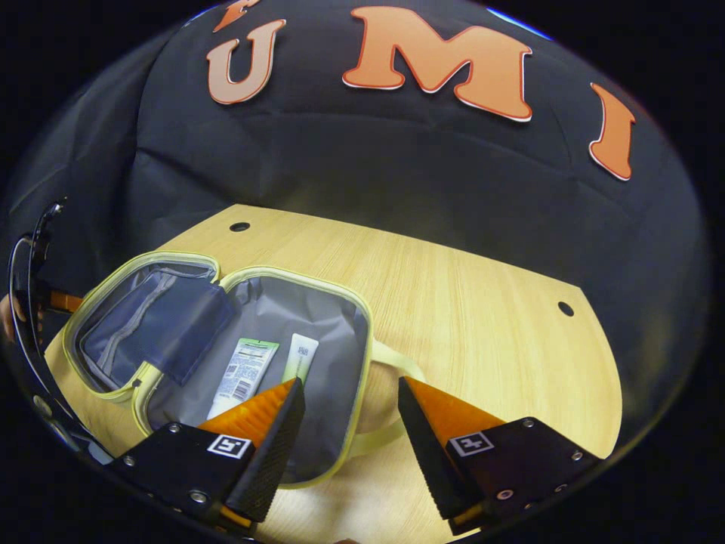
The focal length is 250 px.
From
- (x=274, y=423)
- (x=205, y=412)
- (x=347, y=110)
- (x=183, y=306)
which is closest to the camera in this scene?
(x=274, y=423)

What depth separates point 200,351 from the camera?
0.680 ft

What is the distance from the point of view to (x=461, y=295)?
42.6 cm

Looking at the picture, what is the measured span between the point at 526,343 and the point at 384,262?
314mm

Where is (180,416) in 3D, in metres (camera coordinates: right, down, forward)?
(-0.180, 0.159, 0.154)

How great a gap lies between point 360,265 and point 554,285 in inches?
20.00

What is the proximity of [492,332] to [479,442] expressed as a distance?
1.127 feet

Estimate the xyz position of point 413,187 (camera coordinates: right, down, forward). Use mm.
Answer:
(115, -213, 517)

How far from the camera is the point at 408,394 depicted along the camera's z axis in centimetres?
12.3

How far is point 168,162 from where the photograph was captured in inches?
17.44

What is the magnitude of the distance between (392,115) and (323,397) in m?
0.540

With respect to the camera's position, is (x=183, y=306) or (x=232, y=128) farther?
(x=232, y=128)

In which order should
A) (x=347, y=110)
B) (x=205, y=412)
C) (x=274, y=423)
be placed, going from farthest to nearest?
(x=347, y=110) > (x=205, y=412) > (x=274, y=423)

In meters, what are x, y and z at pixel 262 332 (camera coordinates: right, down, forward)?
(-0.118, 0.079, 0.271)

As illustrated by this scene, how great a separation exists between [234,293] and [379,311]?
21.0 centimetres

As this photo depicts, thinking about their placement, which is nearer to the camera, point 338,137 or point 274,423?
point 274,423

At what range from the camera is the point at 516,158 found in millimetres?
378

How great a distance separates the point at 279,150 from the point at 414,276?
466 millimetres

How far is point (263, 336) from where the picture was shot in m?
0.266

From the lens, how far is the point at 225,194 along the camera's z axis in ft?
1.968

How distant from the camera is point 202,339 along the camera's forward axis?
21.2 cm

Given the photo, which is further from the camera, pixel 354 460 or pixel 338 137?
pixel 338 137

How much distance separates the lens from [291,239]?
0.527 meters
